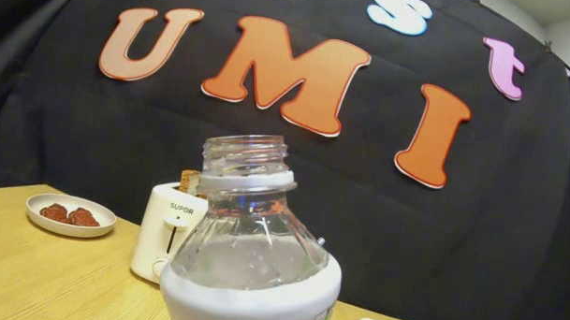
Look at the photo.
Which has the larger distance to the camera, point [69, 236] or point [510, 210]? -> My answer is point [510, 210].
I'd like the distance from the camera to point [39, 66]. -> Its depth is about 777 mm.
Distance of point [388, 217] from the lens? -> Depth: 658 mm.
